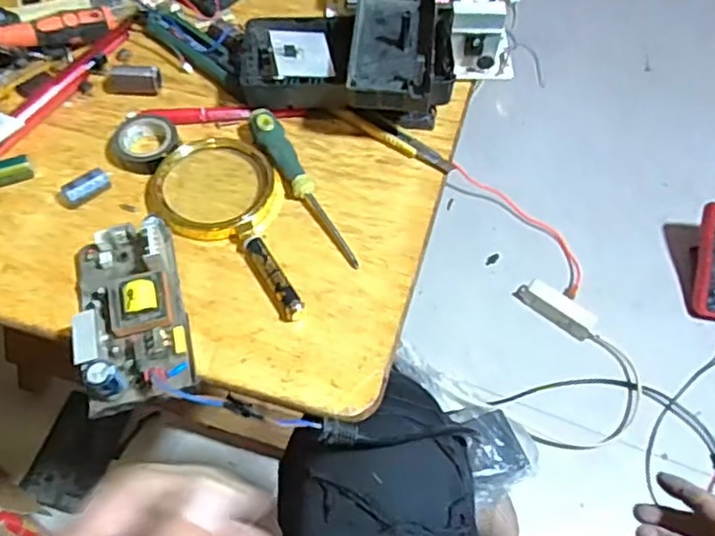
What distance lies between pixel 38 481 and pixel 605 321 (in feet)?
2.819

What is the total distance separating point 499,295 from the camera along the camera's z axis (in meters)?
1.068

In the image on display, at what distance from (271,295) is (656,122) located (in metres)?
1.065

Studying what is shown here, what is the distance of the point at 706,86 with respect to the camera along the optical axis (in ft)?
4.249

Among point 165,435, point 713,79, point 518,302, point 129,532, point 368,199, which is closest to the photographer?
point 129,532

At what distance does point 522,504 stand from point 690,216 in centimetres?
58.3

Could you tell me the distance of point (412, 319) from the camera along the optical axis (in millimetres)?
1075

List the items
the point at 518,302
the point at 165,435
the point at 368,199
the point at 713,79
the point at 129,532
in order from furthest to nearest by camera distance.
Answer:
1. the point at 713,79
2. the point at 518,302
3. the point at 165,435
4. the point at 368,199
5. the point at 129,532

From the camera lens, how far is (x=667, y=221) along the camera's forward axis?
1.137m

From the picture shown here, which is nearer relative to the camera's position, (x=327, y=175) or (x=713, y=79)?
(x=327, y=175)

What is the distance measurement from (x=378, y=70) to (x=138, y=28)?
23.8cm

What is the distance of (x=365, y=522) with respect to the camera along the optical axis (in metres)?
0.423

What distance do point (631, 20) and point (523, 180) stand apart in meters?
0.453

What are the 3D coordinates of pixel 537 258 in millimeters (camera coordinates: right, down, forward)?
(305, -16, 1104)

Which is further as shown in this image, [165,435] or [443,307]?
[443,307]

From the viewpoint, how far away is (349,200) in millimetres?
500

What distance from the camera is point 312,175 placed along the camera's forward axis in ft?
1.683

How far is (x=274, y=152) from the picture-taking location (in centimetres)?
50.4

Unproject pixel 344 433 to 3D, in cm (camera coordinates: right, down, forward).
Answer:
(-0.8, 10.4, 41.4)

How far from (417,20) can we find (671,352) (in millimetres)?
730

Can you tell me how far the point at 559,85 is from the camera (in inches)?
49.66

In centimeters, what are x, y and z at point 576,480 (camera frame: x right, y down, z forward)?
(31.3, 30.3, 93.1)

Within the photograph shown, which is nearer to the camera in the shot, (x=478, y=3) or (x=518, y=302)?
(x=478, y=3)
